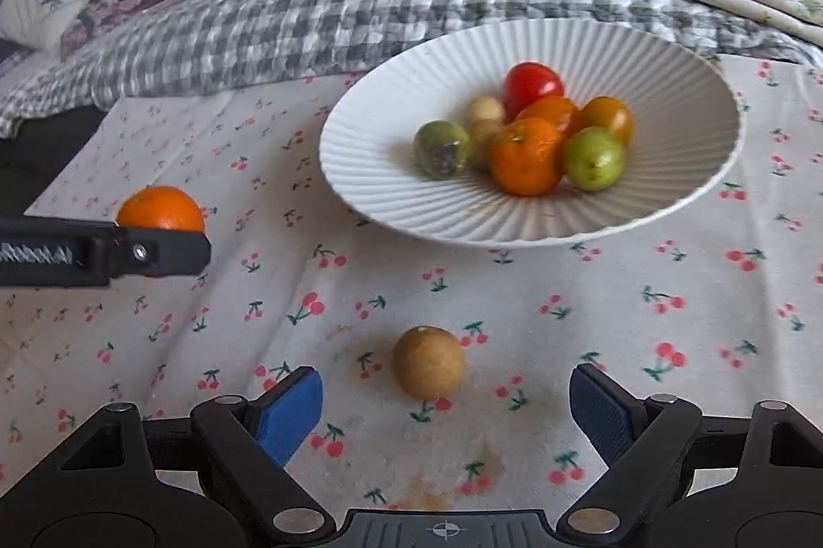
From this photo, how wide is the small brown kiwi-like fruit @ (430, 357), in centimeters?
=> Probably around 2.6 cm.
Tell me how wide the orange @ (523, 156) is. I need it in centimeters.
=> That'd be about 3.4 cm.
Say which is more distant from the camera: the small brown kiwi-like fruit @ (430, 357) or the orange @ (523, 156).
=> The orange, it's more distant.
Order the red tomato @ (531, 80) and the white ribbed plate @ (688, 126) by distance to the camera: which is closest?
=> The white ribbed plate is closer to the camera.
